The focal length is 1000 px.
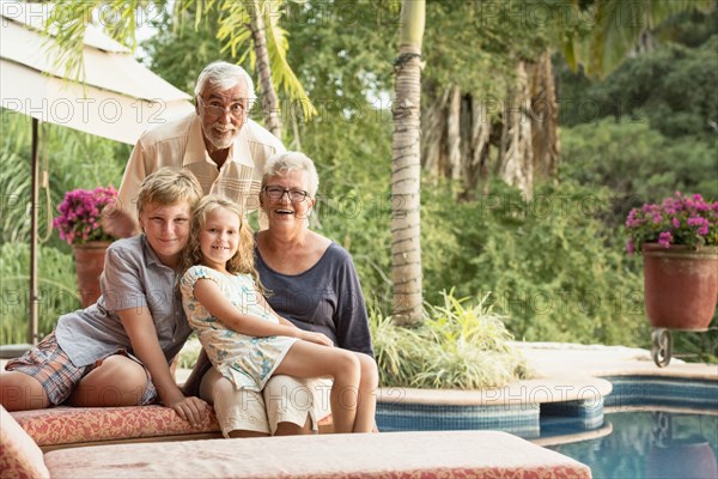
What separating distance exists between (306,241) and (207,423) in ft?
2.49

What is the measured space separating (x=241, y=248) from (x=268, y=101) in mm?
4335

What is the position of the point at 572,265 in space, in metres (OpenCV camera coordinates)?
(2.54, 0.31, 11.92)

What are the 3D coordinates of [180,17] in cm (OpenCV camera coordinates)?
(-206, -256, 1157)

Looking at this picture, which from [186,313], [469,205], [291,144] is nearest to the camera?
[186,313]

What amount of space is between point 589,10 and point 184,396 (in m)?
11.7

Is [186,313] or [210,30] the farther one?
[210,30]

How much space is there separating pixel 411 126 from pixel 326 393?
3.84 metres

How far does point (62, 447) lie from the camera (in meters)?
2.94

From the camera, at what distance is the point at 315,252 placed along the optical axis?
11.6ft

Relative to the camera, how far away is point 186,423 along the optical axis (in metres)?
3.09

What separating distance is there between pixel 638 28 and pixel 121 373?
40.5 feet

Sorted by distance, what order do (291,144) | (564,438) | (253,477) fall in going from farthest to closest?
(291,144) > (564,438) > (253,477)

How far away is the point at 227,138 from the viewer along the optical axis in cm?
360

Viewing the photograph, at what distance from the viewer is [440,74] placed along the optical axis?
11.4 m

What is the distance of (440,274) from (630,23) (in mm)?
4691

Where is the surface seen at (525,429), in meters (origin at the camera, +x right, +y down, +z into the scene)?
(1.01, 1.15, 6.06)

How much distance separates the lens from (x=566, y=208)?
1213cm

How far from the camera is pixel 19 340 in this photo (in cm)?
984

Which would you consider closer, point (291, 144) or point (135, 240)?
point (135, 240)

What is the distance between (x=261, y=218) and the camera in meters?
3.88

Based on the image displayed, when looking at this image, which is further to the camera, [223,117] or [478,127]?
[478,127]

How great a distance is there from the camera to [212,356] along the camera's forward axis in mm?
3225
